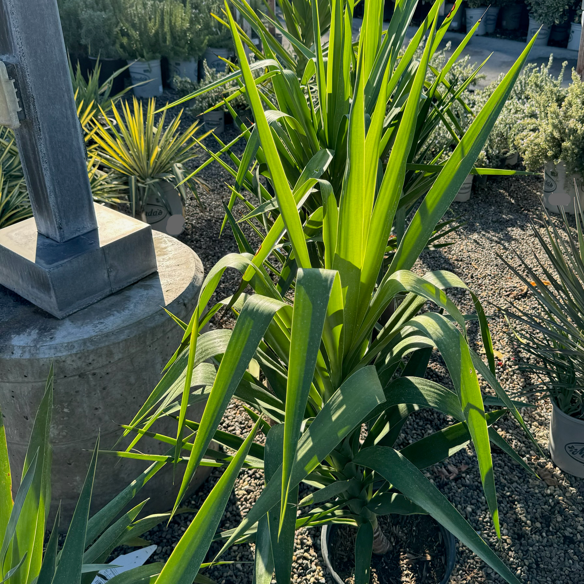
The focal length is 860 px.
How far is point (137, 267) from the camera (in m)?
2.66
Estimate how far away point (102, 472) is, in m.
2.56
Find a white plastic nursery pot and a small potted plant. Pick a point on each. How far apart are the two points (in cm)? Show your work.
White plastic nursery pot: at (166, 211), depth: about 376.3 cm
Small potted plant: at (158, 165), depth: about 366.9 cm
Gap across the image: about 18.7 cm
Depth gap = 376.3 - 366.9 = 9.4 cm
Distance = sqrt(gap across the image^2 + depth gap^2) = sqrt(18.7^2 + 9.4^2) = 20.9 cm
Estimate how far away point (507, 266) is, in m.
3.66
